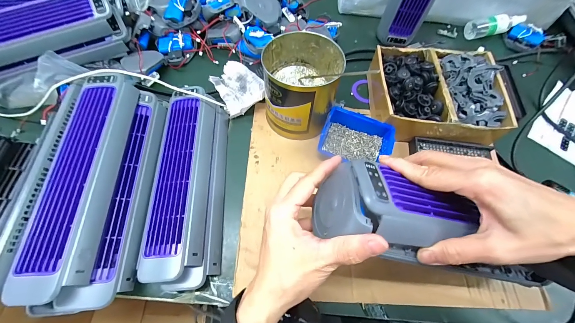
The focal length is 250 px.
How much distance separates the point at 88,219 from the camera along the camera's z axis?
0.289 meters

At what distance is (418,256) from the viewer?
0.225 meters

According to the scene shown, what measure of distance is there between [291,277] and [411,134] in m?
0.355

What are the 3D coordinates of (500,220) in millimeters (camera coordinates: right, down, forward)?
(166, 46, 191)

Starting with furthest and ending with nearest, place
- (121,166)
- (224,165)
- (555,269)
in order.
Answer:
(224,165) → (121,166) → (555,269)

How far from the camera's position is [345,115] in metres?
0.422

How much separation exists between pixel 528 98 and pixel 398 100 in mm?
340

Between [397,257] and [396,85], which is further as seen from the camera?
[396,85]

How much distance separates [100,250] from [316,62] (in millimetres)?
411

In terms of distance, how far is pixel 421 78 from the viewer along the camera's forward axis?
0.426m

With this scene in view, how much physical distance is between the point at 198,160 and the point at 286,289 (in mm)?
233

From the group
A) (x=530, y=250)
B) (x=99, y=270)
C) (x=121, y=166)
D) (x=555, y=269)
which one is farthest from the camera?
(x=121, y=166)

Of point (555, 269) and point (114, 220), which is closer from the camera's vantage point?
point (555, 269)

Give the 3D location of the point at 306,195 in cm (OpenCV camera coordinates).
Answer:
(1.7, 3.1, 22.5)

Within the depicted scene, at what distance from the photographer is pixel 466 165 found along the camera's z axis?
0.215 meters

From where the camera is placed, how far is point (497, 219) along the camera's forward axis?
193 mm

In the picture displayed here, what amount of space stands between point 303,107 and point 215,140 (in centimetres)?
15.5

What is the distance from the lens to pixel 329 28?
53.2 cm

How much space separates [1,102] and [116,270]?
1.328 ft

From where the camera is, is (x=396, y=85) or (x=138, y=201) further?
(x=396, y=85)

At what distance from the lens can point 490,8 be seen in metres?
0.586

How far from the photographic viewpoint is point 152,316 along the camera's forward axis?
2.850 ft

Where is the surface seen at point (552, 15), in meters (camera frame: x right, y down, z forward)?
(0.612, -0.338, 0.567)
